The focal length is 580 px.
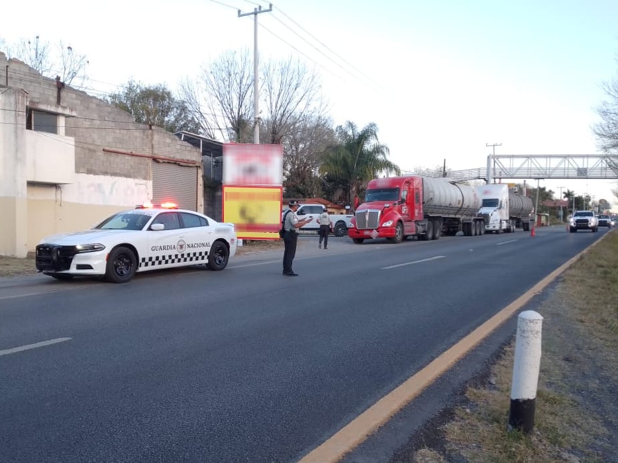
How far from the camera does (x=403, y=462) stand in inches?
147

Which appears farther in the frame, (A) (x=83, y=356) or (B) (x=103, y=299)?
(B) (x=103, y=299)

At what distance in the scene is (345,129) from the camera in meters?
45.0

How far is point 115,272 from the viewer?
38.2 ft

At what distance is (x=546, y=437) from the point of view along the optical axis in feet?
13.3

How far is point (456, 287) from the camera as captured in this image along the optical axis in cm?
1173

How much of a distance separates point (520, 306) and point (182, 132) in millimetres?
26422

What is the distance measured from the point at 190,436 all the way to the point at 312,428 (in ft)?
2.92

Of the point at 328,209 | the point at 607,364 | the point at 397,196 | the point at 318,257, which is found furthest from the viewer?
the point at 328,209

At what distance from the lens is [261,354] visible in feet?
20.8

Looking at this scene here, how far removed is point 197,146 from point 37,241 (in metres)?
15.6

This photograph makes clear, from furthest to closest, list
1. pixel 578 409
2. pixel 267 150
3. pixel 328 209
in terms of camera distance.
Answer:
pixel 328 209
pixel 267 150
pixel 578 409

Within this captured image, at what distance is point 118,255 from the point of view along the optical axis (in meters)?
11.8

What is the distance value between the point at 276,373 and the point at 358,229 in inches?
885

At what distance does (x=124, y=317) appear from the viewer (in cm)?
822

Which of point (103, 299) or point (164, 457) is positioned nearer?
point (164, 457)

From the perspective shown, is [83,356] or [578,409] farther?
[83,356]

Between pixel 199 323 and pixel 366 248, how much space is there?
55.4 feet

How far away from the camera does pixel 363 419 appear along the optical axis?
14.6ft

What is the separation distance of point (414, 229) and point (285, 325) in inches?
861

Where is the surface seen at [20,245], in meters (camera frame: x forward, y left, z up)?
(17.51, 8.75, -0.43)

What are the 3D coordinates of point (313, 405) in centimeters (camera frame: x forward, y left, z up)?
(480, -4, -144)

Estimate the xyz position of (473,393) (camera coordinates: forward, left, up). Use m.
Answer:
(5.04, -1.44, -1.41)
